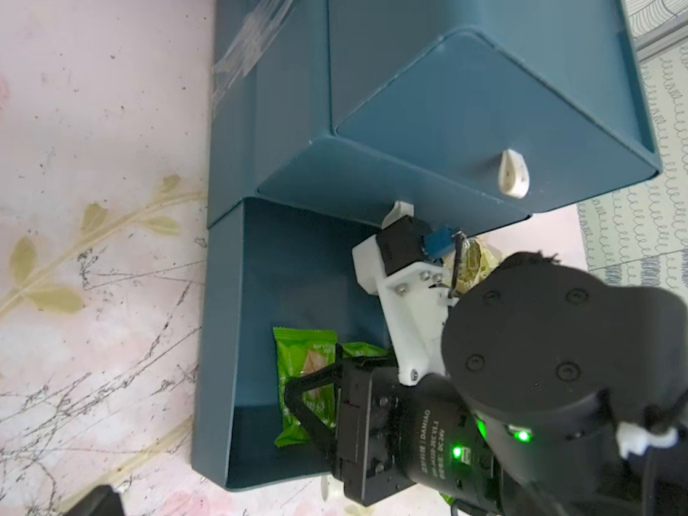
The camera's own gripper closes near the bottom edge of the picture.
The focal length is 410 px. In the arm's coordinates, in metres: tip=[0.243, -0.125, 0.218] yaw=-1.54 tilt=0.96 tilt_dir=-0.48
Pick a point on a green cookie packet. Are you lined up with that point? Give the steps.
Green cookie packet: at (305, 348)
Spot straight below the gripper: (130, 456)
Error right in the picture ≈ 0.116 m
Error up in the picture ≈ 0.070 m
Picture right, in the arm's axes = (cos(yaw), sin(yaw)) = (cos(-1.54), sin(-1.54)) = (0.031, -1.000)
Picture up, in the arm's axes = (-sin(yaw), cos(yaw)) = (1.000, 0.031)
Move = error right × picture right + error up × picture up = 0.116 × (0.031, -1.000) + 0.070 × (1.000, 0.031) = (0.074, -0.114) m
Goal = tip + move = (0.243, -0.125) + (0.074, -0.114) = (0.317, -0.239) m
Distance to move = √(0.074² + (-0.114)²) = 0.136 m
Lined up (within 0.02 m)? 0.136 ≥ 0.02, so no
